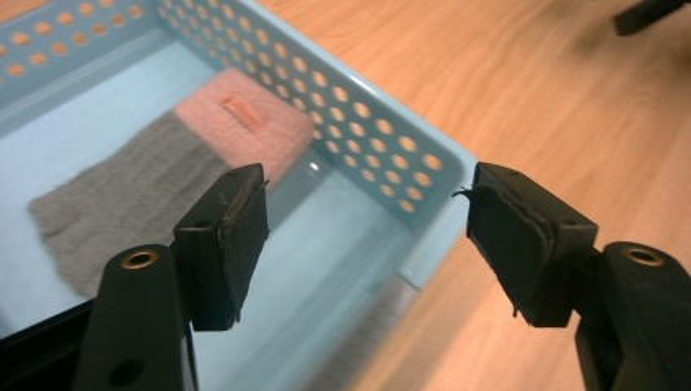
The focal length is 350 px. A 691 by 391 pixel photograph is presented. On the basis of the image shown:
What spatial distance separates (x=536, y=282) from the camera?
0.240 ft

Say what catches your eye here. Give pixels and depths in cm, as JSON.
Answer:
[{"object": "basket wall", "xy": [365, 139], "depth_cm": 19.8}, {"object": "cloth", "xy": [121, 202], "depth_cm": 21.0}]

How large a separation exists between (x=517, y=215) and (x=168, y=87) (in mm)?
263

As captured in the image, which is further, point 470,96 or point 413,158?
point 470,96

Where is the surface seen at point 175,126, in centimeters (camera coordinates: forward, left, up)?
(22.1, 10.6, 4.3)

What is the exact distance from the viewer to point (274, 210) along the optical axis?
0.747 feet

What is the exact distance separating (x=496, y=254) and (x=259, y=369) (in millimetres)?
149

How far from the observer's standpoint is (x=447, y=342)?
20.0 centimetres

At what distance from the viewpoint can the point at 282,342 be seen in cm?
19.2

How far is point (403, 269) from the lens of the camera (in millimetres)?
135

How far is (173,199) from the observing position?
206 millimetres

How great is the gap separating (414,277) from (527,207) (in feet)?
0.21

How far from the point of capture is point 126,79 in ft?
0.86

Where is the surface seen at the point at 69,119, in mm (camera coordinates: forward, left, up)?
(243, 191, 52)

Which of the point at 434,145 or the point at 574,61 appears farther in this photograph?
the point at 574,61

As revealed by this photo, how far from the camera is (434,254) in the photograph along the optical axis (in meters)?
0.14

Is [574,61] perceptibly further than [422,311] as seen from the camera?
Yes

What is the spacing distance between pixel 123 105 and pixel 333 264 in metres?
0.19
